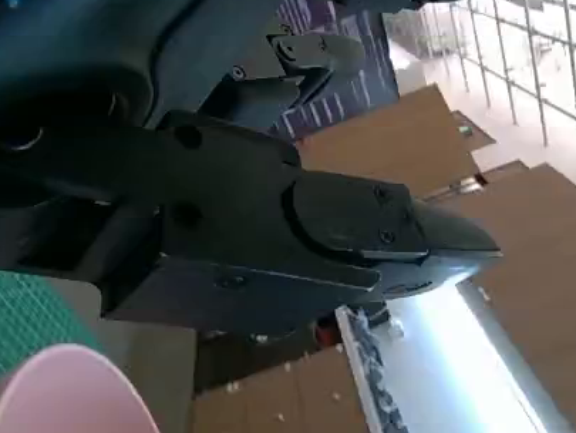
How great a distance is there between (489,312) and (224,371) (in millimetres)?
1300

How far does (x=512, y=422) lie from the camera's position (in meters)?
2.111

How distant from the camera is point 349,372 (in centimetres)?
250.6

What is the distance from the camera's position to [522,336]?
85.46 inches

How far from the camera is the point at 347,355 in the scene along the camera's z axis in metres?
2.600

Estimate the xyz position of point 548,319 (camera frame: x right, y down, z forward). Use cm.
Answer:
(103.9, 41.1, 219.2)

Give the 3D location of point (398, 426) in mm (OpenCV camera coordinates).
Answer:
(446, 837, 2268)

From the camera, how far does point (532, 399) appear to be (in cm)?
205.5

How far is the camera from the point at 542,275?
240.6 cm

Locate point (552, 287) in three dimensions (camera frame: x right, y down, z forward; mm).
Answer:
(1125, 300, 2326)

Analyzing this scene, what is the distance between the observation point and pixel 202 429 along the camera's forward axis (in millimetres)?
2493

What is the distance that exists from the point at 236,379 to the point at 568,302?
5.005ft

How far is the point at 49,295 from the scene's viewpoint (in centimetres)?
46.7

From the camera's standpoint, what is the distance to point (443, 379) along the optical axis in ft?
8.019
